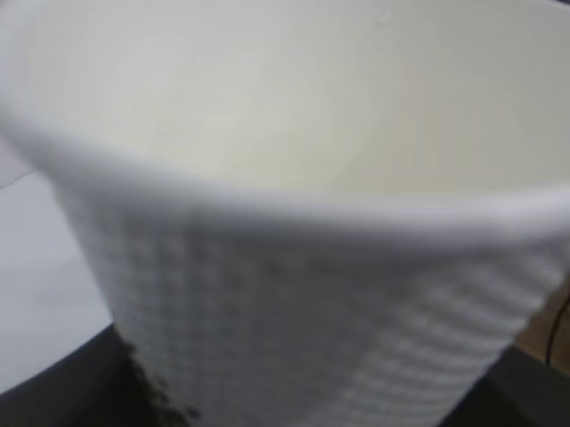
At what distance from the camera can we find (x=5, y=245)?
45.0cm

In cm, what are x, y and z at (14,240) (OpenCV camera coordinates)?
(-27.9, 4.3, 45.7)

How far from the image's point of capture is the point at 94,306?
0.39 m

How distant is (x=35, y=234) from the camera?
0.47m

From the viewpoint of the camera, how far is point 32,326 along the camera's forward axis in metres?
0.36

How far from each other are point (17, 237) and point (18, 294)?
91mm

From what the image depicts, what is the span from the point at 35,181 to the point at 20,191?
2.4 cm

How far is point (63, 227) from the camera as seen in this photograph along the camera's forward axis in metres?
0.48

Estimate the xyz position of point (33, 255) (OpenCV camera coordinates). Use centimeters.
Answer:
(-25.0, 5.6, 43.9)

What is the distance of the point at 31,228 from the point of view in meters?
0.48

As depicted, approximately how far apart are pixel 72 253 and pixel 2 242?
0.257ft

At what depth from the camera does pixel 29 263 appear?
42.8 centimetres

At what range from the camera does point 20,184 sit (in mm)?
550
